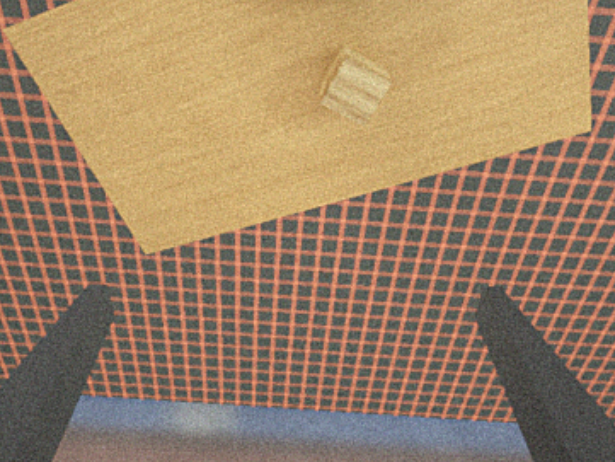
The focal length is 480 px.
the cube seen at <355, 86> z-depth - 36 cm
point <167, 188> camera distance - 46 cm
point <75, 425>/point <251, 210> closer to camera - point <251, 210>
